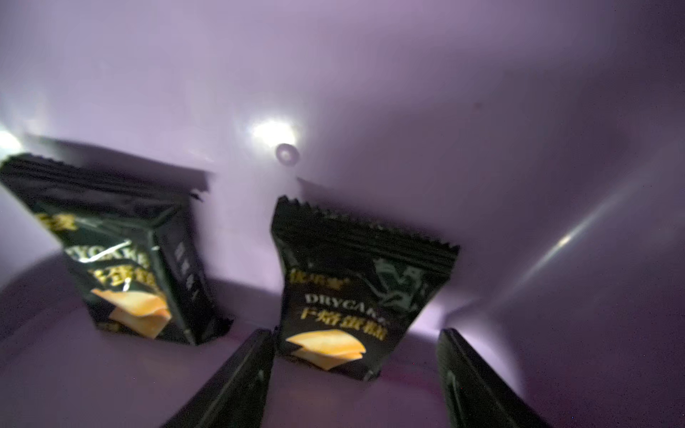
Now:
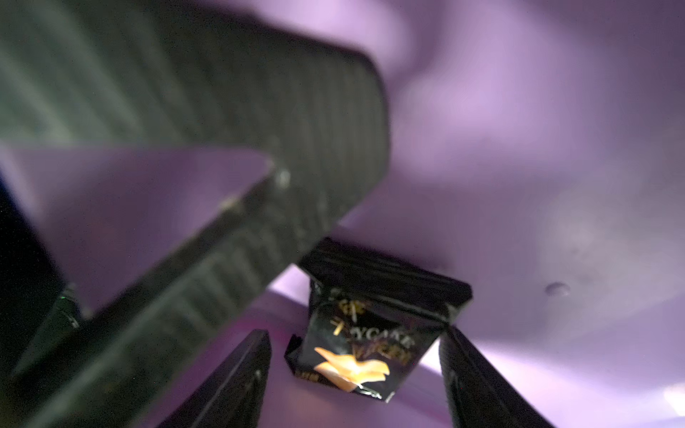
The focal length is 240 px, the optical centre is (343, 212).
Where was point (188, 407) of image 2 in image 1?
on the gripper
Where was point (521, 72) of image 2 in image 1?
out of view
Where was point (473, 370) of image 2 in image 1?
on the gripper
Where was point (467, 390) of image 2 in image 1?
on the gripper
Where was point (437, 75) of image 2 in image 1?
out of view
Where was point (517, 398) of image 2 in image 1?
on the gripper
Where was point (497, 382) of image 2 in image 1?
on the gripper
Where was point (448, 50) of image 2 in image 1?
out of view
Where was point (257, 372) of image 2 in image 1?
on the gripper
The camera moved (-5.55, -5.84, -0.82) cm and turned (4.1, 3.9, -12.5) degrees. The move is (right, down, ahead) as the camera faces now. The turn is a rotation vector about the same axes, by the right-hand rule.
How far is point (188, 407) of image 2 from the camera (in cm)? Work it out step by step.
Same point in image 1: it moves with the camera, so can't triangulate
Depth by eye ≈ 6.0 cm
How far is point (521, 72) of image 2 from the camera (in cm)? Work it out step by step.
Same point in image 1: out of view, so can't triangulate
Depth by eye ≈ 4.9 cm
